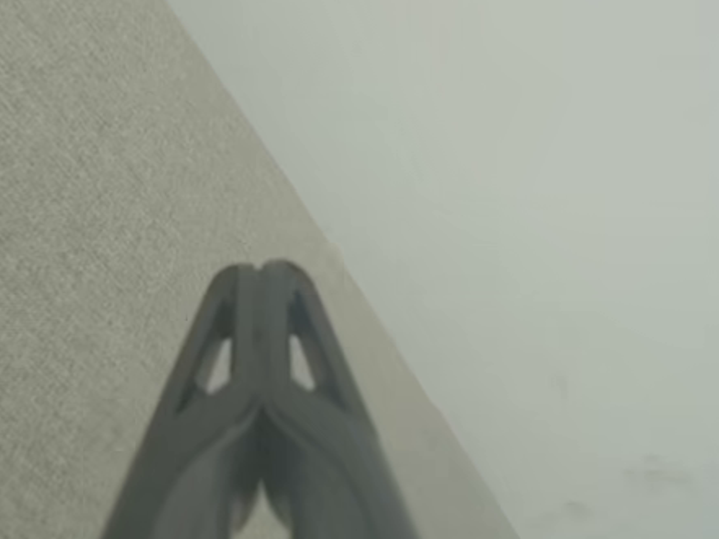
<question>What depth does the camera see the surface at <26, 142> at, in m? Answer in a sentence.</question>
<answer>The z-distance from the camera to the surface at <26, 142> is 0.25 m.</answer>
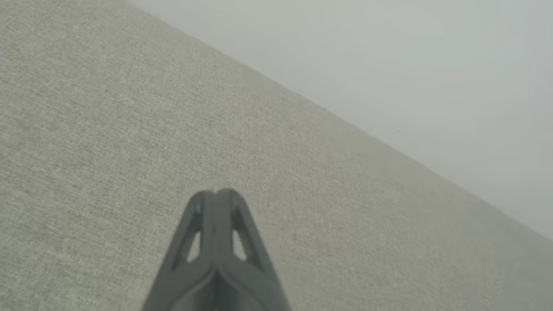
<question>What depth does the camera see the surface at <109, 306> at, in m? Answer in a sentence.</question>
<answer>The z-distance from the camera to the surface at <109, 306> is 0.18 m.</answer>
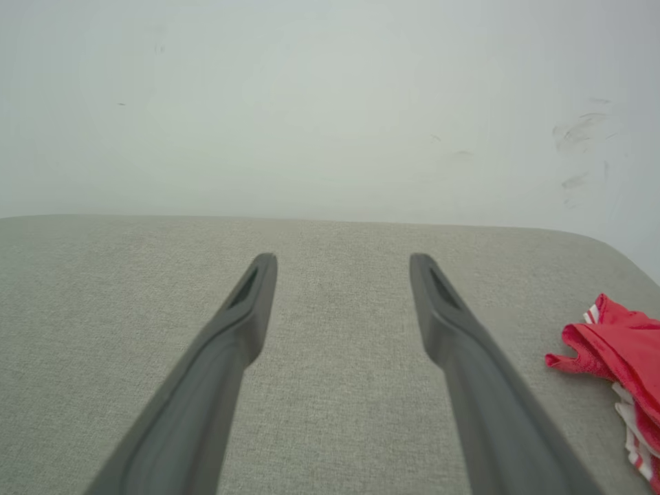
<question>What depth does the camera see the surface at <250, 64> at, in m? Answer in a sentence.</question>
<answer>The z-distance from the camera to the surface at <250, 64> is 0.58 m.</answer>
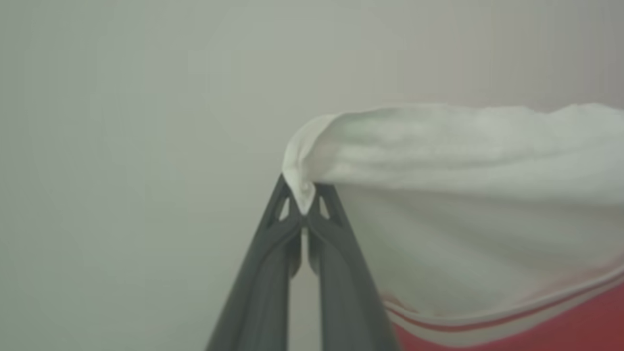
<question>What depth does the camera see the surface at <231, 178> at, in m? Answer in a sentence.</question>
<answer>The z-distance from the camera to the surface at <231, 178> is 0.33 m.</answer>
